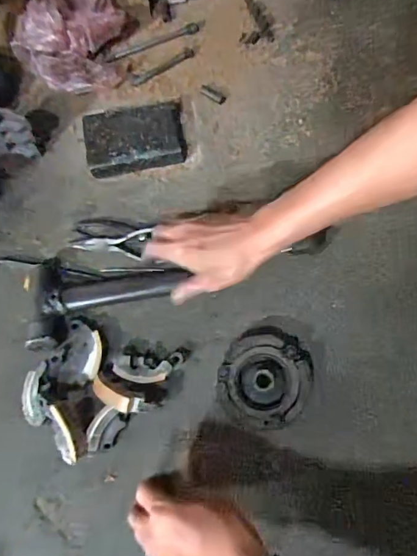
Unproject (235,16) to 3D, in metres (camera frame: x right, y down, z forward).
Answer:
(0.045, -0.423, 0.703)

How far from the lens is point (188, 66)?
0.67 metres

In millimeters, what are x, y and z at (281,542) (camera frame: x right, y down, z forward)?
(73, 258, 417)

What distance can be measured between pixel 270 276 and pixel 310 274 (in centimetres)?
4.8

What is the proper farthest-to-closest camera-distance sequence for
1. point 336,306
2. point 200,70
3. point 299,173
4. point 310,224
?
point 200,70
point 299,173
point 336,306
point 310,224

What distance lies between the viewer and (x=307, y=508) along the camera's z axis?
1.424 ft

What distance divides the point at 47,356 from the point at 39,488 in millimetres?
137

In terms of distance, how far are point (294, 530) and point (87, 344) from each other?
29.4 centimetres

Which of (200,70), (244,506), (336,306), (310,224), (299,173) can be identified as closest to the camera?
(310,224)

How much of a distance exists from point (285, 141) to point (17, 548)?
56.6 centimetres

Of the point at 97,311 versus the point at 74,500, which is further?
the point at 97,311

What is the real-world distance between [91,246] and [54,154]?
0.17 meters

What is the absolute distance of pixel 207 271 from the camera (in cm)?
43.6

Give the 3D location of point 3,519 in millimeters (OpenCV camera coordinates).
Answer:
(-203, 241, 452)

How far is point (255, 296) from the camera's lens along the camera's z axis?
1.680 ft

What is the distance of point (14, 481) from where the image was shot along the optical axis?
1.529 ft

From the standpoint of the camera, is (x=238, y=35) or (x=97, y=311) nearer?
(x=97, y=311)

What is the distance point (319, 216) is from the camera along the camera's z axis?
0.37 m

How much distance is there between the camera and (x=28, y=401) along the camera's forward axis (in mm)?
483

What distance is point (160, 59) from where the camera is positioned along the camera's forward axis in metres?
0.69

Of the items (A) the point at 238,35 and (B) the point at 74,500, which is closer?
(B) the point at 74,500

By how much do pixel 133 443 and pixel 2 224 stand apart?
326 millimetres

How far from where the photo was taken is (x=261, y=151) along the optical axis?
23.68 inches
